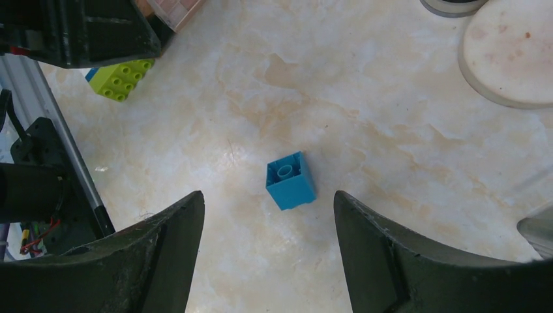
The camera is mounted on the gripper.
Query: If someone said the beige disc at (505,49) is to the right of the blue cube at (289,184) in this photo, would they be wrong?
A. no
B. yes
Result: A
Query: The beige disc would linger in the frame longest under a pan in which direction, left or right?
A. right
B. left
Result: A
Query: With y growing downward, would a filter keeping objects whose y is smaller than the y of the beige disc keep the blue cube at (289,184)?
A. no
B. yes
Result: A
